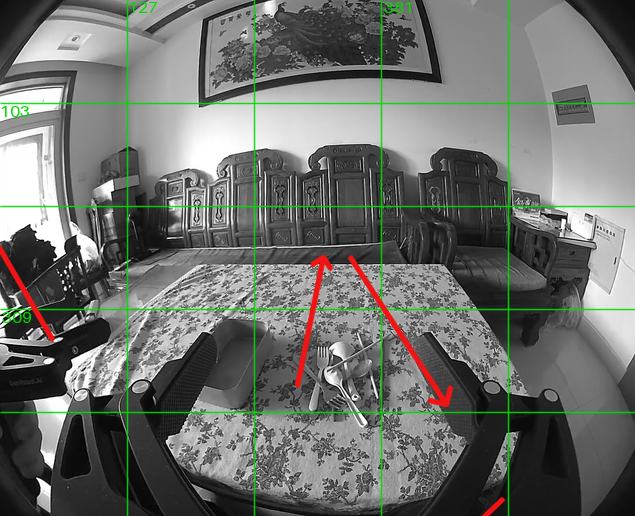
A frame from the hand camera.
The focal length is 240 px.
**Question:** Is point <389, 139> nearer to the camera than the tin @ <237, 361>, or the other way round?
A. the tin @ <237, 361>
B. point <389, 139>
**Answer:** A. the tin @ <237, 361>

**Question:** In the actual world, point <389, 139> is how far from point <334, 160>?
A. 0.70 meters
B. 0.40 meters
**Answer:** B. 0.40 meters

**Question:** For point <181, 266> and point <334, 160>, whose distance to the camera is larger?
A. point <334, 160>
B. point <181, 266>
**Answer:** A. point <334, 160>

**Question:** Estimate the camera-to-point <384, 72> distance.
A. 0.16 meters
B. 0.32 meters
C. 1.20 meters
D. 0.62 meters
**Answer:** C. 1.20 meters

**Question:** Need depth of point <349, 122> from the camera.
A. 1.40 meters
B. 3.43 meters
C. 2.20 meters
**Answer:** A. 1.40 meters

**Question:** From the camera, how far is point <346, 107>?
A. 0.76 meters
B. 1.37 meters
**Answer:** B. 1.37 meters

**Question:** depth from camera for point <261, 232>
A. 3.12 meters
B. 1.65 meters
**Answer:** B. 1.65 meters

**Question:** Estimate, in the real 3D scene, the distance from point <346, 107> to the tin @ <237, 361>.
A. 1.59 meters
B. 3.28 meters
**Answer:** A. 1.59 meters

